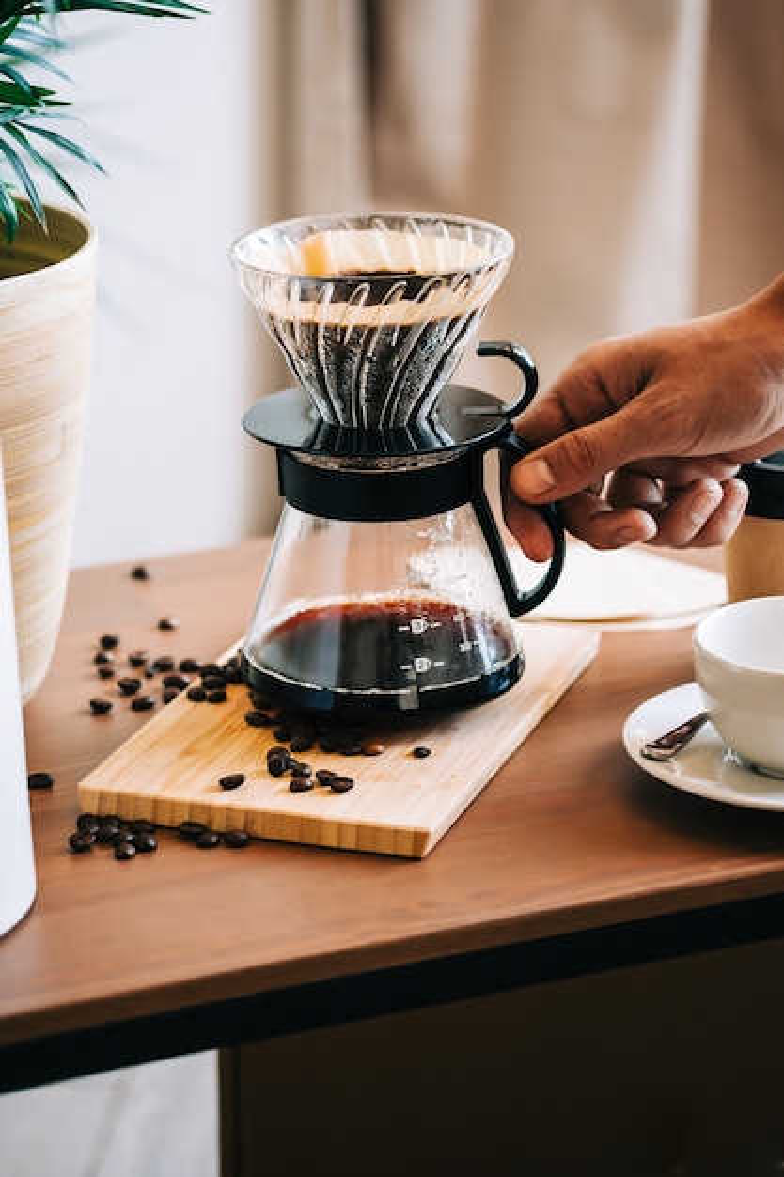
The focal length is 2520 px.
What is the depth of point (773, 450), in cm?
118.6
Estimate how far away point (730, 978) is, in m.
1.243
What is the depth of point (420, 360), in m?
1.033
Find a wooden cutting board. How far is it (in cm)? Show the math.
Pixel: (324, 815)
Edges: (83, 807), (591, 660)
Apparent span = √((591 - 83)² + (807 - 660)²) = 529 px
Actual span ≈ 21.8 cm
Distance from the camera = focal length × actual span / apparent span = 2520 × 21.8 / 529 = 103.8 cm
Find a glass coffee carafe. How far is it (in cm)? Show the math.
Pixel: (386, 469)
Edges: (375, 217), (393, 713)
Apparent span = √((393 - 375)² + (713 - 217)²) = 496 px
Actual span ≈ 20.8 cm
Distance from the camera = focal length × actual span / apparent span = 2520 × 20.8 / 496 = 105.7 cm
